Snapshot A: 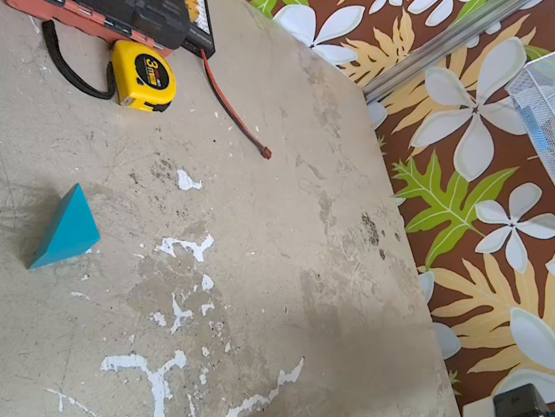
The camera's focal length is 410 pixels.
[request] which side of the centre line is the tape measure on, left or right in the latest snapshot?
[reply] Left
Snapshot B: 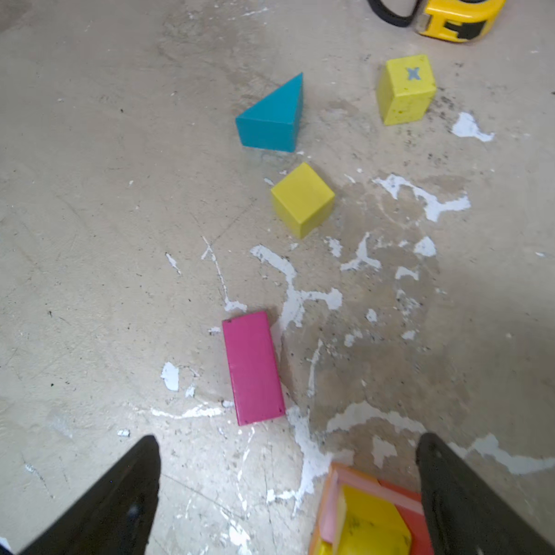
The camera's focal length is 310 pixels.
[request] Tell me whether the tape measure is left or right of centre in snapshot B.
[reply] Right
